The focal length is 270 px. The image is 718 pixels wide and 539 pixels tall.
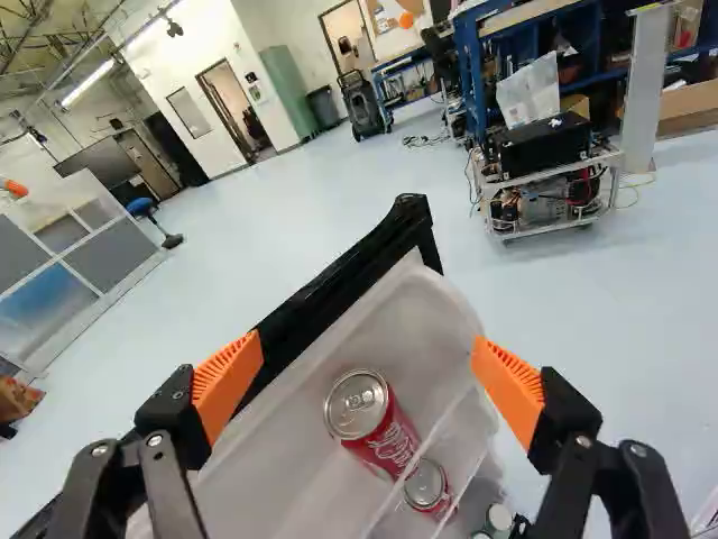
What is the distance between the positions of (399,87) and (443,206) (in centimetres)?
341.1

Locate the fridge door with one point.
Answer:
[338,282]

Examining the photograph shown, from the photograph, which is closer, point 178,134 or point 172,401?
point 172,401

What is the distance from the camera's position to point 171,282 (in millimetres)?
2754

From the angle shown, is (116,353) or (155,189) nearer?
(116,353)

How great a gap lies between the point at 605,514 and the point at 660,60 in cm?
183.9

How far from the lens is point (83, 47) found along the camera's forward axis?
5.21 meters

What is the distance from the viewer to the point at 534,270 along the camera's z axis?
47.67 inches

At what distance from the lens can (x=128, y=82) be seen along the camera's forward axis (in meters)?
6.80

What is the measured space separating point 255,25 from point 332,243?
6627 millimetres

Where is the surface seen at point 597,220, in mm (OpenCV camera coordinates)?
(1108, -300, 1296)

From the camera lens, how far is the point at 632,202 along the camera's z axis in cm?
130.9

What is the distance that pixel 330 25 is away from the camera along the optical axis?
6283mm

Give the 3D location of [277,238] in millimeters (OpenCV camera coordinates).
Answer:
(-909, -419, 2607)

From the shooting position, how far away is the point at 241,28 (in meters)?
5.31

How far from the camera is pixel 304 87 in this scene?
22.725 ft

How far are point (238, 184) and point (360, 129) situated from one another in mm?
2978
